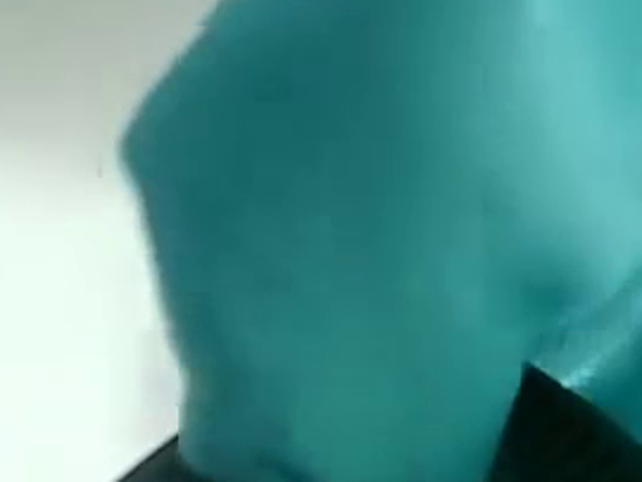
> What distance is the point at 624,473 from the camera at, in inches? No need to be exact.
Depth: 4 inches.
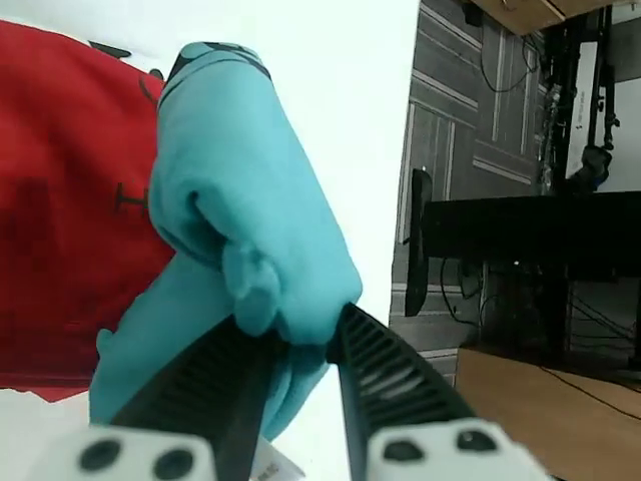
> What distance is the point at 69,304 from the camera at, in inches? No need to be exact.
Depth: 8 inches.
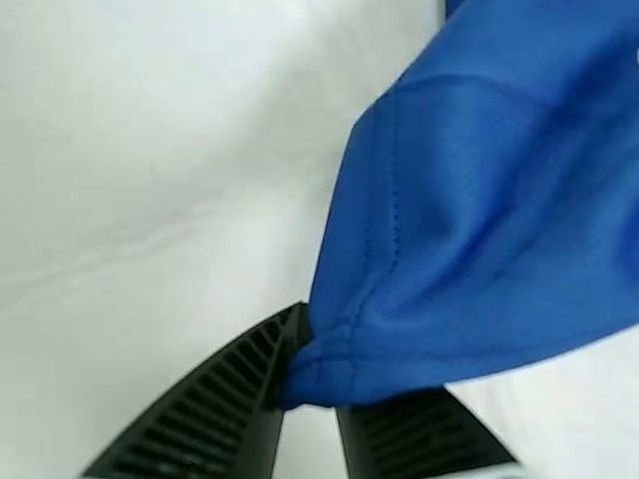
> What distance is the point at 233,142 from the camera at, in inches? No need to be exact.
Depth: 7 inches.
